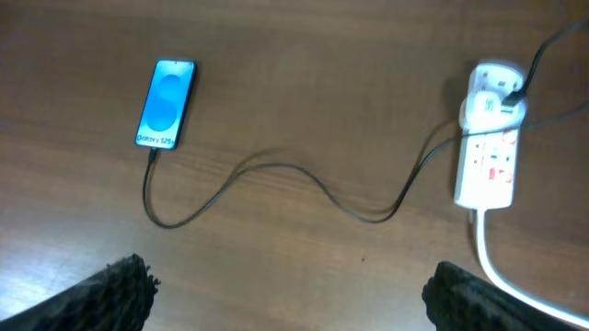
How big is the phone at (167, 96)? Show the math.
Physical size ≈ 15.7 cm
Edge pixels: (155, 147), (177, 60)
Size in the image = sqrt((177 - 155)^2 + (147 - 60)^2) = 90 px
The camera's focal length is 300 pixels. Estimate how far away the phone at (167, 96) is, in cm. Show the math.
Depth = focal length * physical size / size in the image = 300 * 15.7 / 90 = 52.3 cm
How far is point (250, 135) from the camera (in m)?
0.481
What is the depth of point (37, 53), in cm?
57.7
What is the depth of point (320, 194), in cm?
44.5
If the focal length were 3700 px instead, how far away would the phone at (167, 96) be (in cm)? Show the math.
Depth = focal length * physical size / size in the image = 3700 * 15.7 / 90 = 645.4 cm
